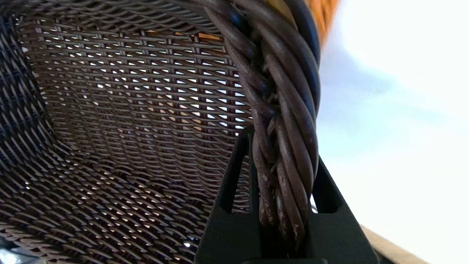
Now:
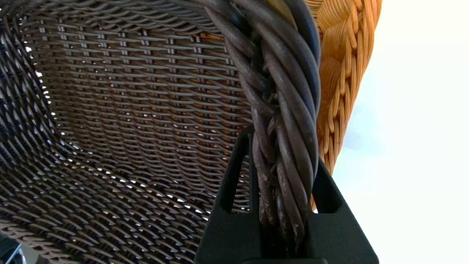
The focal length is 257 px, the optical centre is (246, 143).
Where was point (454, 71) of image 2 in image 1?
out of view
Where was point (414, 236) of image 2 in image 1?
[395, 132]
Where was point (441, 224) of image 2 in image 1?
[419, 118]
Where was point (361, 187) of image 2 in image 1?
[352, 85]
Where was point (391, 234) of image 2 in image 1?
[375, 131]
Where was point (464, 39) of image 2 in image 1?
out of view
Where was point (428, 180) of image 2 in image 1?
[412, 75]
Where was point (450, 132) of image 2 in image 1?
[436, 24]
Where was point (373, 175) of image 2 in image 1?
[363, 73]
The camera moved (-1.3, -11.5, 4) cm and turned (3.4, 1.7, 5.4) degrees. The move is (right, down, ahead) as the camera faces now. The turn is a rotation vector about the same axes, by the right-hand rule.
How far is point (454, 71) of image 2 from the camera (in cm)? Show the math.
In image 1: out of view, so can't triangulate
Depth: about 22.0 cm
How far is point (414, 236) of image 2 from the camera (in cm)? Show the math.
In image 1: (395, 132)
Lens distortion: small
With the camera's turn undone = (395, 132) rotated by (-3.4, -1.7, -5.4) degrees = (384, 134)
Shift in y = 134 - 236 = -102 px
Pixels from centre = 134 - 143 = -9 px
Depth = (focal length * move down - pixels from centre * move ahead) / shift = (257 * (-11.5) - (-9) * 4) / (-102) = (-2955.5 - (-36)) / (-102) = -2919.5 / (-102) = 28.6 cm
